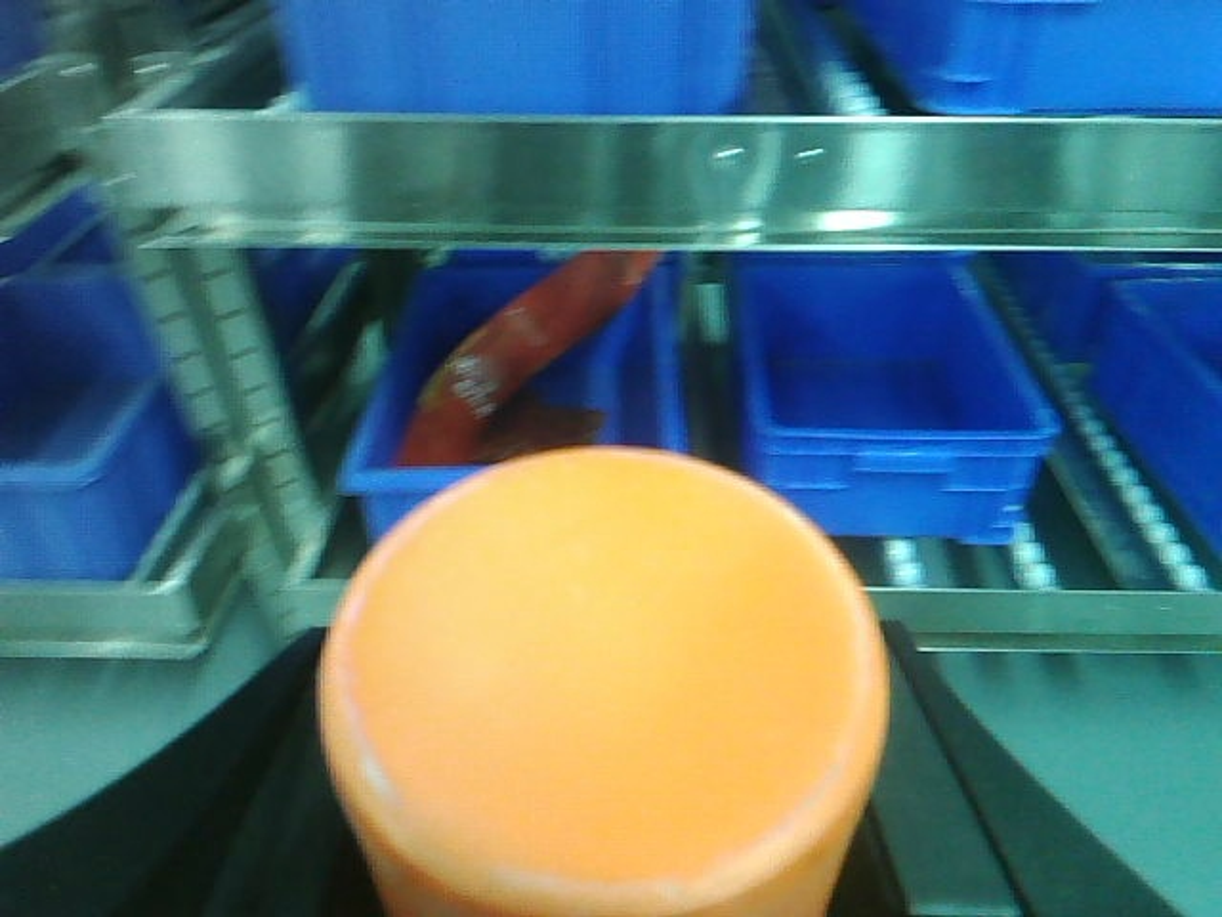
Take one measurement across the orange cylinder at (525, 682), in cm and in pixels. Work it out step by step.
True size ≈ 4.9 cm
Endpoints: (317, 682), (888, 682)
Apparent size = 888 - 317 = 571 px
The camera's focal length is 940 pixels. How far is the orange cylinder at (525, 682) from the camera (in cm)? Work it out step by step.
Depth = focal length * true size / apparent size = 940 * 4.9 / 571 = 8.1 cm
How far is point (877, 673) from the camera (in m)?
0.08
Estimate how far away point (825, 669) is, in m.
0.08
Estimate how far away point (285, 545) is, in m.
1.06
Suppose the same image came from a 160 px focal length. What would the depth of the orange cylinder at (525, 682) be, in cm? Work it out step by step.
Depth = focal length * true size / apparent size = 160 * 4.9 / 571 = 1.4 cm
